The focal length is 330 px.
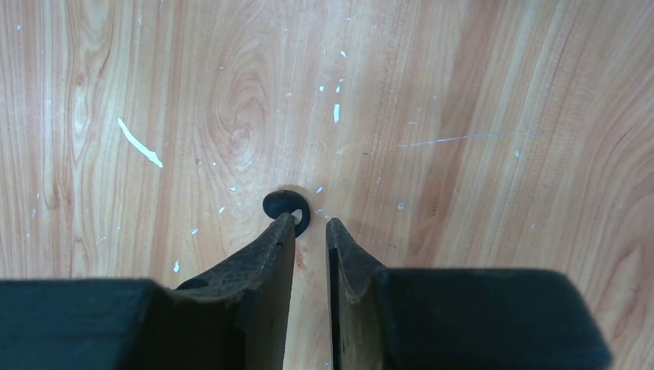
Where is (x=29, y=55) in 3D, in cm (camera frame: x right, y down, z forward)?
(-15.8, -6.9, 17.3)

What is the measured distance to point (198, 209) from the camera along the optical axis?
179mm

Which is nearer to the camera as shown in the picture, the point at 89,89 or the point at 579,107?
the point at 579,107

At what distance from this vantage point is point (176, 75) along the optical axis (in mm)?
164

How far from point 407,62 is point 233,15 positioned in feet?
0.273

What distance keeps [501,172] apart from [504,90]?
0.118 feet

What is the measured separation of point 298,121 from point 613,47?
135 millimetres

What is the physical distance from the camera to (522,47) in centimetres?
14.0

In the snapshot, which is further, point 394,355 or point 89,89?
point 89,89

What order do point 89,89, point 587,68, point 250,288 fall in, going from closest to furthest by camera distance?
point 250,288 < point 587,68 < point 89,89

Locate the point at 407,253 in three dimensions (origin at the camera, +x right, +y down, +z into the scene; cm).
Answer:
(4.0, 3.4, 16.7)

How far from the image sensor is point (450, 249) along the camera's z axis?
6.44 inches

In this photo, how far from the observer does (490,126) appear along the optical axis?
0.487 feet

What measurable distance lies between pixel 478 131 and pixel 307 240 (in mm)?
97

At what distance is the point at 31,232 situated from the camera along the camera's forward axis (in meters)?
0.199

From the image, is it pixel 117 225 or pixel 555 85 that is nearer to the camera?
pixel 555 85

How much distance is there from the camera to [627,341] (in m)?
0.161

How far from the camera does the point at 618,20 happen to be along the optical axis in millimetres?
133

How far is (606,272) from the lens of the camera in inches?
6.12

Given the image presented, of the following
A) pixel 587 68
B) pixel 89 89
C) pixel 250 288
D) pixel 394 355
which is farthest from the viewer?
pixel 89 89

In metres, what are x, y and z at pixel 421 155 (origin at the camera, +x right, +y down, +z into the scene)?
(0.044, -0.014, 0.156)

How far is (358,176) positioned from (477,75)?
69mm

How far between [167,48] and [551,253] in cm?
20.9
